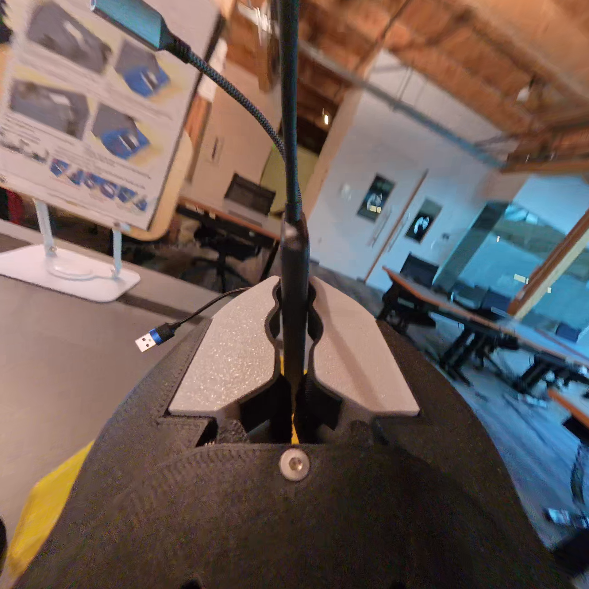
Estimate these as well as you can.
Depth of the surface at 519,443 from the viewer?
205.2 centimetres

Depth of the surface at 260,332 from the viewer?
8.9 centimetres

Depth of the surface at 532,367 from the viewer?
306.7 centimetres

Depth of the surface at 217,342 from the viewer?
8.4 centimetres

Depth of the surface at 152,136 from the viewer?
46.5 centimetres

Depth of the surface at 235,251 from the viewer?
206.0 centimetres

